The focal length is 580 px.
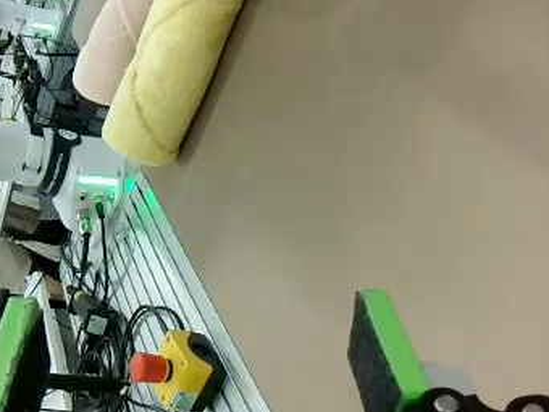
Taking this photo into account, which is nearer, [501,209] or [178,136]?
[501,209]

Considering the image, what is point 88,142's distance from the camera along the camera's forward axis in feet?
3.473

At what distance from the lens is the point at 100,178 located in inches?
40.03

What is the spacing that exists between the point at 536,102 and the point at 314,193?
0.560 feet

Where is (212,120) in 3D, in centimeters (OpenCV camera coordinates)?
(-5.7, -7.9, 53.6)

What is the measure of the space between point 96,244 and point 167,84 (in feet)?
2.152

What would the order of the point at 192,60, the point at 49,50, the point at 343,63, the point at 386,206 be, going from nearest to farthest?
the point at 386,206 < the point at 343,63 < the point at 192,60 < the point at 49,50

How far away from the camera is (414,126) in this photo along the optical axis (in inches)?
13.13

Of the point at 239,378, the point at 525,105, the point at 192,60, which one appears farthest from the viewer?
the point at 239,378

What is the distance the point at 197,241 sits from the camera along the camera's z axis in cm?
51.6

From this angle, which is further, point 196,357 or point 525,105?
point 196,357

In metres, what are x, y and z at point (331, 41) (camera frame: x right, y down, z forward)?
(0.043, -0.117, 0.411)

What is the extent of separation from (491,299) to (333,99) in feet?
0.609

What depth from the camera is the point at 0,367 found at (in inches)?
4.15

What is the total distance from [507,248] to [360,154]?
0.414 ft

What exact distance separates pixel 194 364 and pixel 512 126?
1.667ft

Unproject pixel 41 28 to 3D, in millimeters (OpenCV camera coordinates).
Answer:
(-841, -643, 1951)

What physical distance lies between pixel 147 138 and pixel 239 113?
0.101 m

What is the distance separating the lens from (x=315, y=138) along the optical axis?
408 millimetres

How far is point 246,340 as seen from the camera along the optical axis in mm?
428

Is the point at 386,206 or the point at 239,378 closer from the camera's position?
the point at 386,206

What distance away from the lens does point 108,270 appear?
41.47 inches

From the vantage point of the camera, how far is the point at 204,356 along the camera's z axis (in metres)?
0.713
